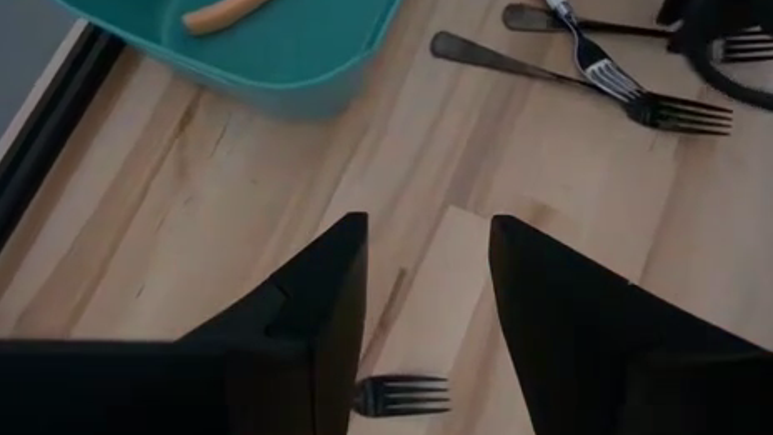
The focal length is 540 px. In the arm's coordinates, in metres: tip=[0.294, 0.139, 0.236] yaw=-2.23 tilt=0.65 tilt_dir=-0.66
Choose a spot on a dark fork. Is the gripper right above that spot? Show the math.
Dark fork: at (400, 392)
Where the gripper would land: (408, 294)
Gap right in the image: about -0.005 m
Gap up in the image: about -0.058 m
Image right, in the arm's axes = (cos(yaw), sin(yaw)) = (cos(-2.23), sin(-2.23)) = (-0.612, -0.790)
Image up, in the arm's axes = (-sin(yaw), cos(yaw)) = (0.790, -0.612)
Move = gap right * image right + gap up * image up = -0.005 * (-0.612, -0.790) + (-0.058) * (0.790, -0.612) = (-0.043, 0.039) m
Target = tip + move = (0.294, 0.139) + (-0.043, 0.039) = (0.251, 0.178) m
Length of the move = sqrt((-0.043)^2 + 0.039^2) = 0.058 m
Lined up (within 0.02 m)? 0.058 >= 0.02, so no
